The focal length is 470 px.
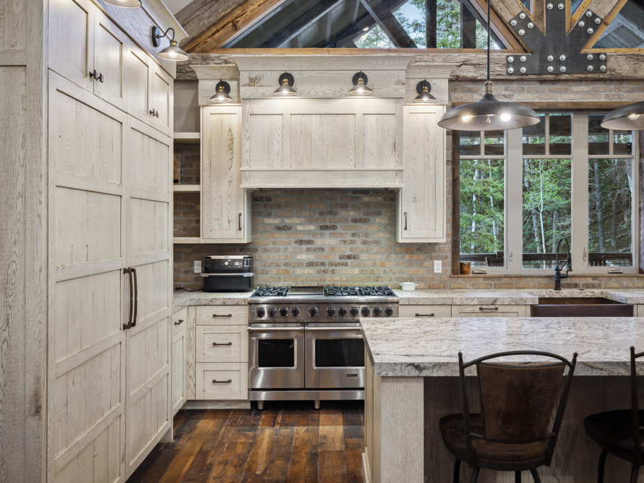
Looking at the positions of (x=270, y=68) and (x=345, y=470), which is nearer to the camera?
(x=345, y=470)

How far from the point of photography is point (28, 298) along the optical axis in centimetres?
177

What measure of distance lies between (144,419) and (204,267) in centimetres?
157

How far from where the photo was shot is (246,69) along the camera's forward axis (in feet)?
12.8

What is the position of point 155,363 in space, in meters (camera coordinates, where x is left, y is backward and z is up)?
(1.02, -2.92, -0.75)

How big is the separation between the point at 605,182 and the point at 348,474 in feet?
11.7

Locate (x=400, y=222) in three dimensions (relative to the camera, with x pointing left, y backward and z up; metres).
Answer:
(-0.67, -4.01, 0.16)

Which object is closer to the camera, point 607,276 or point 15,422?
point 15,422

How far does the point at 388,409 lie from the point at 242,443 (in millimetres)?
1785

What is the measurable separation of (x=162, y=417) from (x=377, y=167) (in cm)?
242

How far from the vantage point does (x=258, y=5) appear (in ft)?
13.9

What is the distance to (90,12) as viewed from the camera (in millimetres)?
2127

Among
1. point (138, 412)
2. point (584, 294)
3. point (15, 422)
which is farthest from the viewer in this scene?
point (584, 294)

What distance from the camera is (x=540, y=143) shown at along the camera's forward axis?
14.3 feet

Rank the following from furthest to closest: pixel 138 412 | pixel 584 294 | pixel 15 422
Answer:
pixel 584 294 → pixel 138 412 → pixel 15 422

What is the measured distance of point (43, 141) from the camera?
5.83 ft

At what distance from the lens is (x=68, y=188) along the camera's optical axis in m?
1.95

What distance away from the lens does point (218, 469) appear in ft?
9.16

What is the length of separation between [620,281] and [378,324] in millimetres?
2967

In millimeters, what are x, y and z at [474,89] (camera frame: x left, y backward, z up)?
(-1392, -4248, 1385)

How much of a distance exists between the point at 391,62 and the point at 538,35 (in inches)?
58.4

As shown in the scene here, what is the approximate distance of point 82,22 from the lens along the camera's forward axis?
6.80 ft
